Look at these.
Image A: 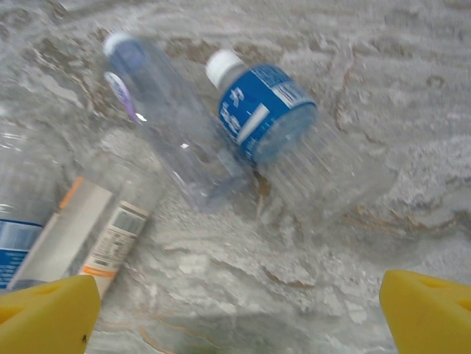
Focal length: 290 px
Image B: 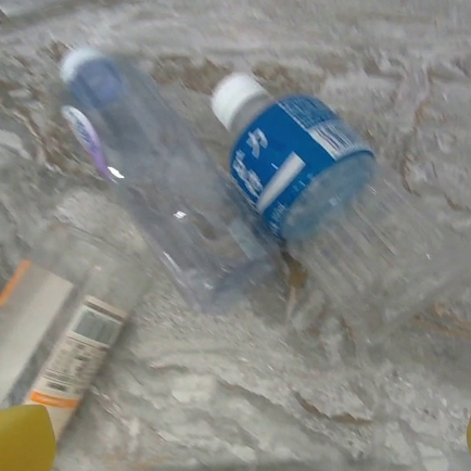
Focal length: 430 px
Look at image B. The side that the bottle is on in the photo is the right.
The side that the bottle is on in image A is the right.
